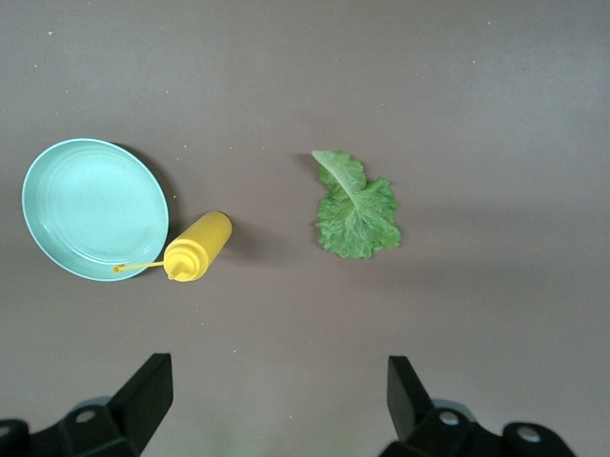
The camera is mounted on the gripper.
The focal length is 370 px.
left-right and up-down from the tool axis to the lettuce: 8.2 centimetres to the right, 5.0 centimetres up
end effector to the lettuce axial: 33.9 centimetres
